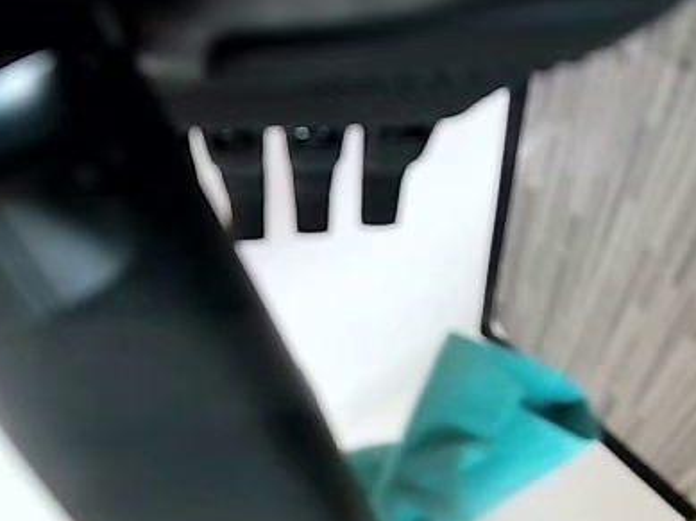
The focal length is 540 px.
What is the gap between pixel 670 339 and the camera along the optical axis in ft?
4.04

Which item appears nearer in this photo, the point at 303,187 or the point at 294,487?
the point at 294,487

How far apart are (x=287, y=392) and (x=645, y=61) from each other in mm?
1021

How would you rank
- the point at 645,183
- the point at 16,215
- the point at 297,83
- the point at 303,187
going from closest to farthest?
the point at 16,215, the point at 297,83, the point at 303,187, the point at 645,183

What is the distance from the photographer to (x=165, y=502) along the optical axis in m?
0.07

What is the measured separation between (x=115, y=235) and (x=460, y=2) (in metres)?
0.04

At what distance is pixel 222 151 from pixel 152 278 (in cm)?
8.3

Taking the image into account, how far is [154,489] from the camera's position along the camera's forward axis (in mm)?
73

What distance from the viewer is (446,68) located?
0.228 feet

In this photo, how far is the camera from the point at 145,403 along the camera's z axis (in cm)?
6.7

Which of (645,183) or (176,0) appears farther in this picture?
(645,183)

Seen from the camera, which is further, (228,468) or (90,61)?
(228,468)

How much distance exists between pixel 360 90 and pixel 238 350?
1.63 inches

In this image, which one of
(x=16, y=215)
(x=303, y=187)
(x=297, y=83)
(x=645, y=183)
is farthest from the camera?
(x=645, y=183)

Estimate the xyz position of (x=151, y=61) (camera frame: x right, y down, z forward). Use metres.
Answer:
(-0.023, -0.024, 0.062)

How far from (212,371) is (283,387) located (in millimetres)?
14

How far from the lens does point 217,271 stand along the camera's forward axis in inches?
2.69

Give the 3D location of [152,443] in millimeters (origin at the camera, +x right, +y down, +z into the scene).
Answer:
(-26, 24, 70)

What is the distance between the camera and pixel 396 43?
60 mm

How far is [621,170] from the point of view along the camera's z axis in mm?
1069

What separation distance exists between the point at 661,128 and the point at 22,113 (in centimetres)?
108.7

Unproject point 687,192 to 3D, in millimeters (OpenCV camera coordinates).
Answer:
(596, -121, 989)

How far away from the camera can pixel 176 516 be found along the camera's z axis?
0.252ft
